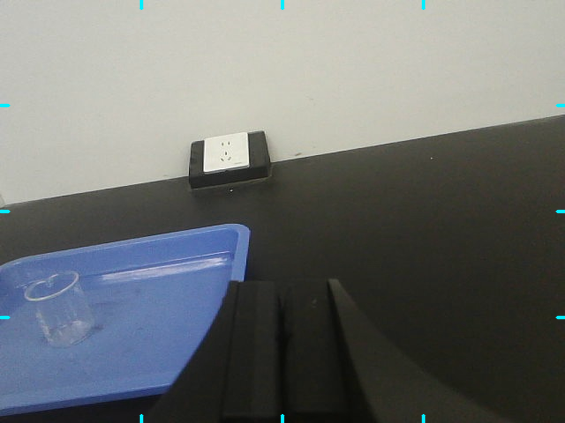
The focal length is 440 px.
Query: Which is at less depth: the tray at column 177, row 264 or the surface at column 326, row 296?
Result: surface at column 326, row 296
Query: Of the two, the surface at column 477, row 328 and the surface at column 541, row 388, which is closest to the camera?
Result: surface at column 541, row 388
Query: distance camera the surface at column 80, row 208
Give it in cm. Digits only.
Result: 82.2
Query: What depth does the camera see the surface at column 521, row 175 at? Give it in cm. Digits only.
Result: 61.2
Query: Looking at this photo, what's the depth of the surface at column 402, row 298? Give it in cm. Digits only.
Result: 40.5
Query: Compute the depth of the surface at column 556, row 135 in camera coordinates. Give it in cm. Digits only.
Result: 72.3
